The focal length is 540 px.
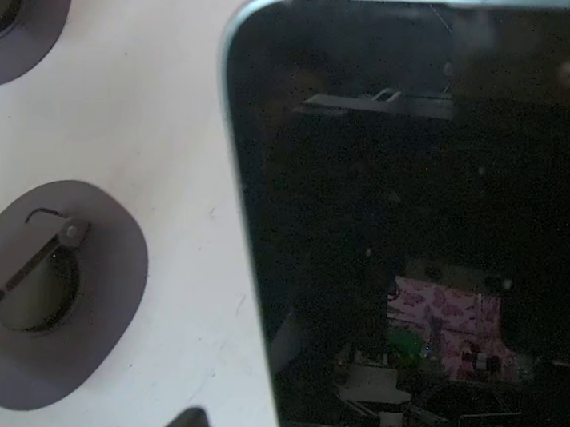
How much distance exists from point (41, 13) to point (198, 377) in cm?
19.5

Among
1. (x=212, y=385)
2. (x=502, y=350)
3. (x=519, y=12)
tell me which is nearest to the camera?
(x=519, y=12)

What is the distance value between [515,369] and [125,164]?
23.0 cm

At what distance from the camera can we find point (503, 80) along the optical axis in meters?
0.056

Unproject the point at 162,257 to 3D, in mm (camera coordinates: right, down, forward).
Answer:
(-46, 16, 261)

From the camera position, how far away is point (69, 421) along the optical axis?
0.851ft

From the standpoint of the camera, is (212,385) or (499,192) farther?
(212,385)

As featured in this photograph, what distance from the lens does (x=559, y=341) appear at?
0.071m

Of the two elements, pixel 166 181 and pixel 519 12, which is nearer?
pixel 519 12

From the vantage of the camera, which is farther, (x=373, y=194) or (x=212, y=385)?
(x=212, y=385)

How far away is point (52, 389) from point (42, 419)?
10mm

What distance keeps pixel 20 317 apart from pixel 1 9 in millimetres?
148

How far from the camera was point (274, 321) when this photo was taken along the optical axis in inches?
3.47

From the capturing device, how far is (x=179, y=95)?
27.7cm

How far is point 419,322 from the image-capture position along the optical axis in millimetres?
79

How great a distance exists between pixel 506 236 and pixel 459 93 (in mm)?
19

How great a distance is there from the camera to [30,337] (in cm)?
27.4

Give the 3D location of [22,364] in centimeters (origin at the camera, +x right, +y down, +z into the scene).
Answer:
(-9.7, 5.4, 27.2)

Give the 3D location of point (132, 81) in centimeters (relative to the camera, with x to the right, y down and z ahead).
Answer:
(-6.8, -6.1, 28.9)

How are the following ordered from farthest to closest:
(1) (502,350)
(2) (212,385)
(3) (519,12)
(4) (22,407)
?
(4) (22,407)
(2) (212,385)
(1) (502,350)
(3) (519,12)

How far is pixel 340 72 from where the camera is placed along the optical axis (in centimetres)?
6.4

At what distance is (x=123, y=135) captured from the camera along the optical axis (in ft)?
0.928
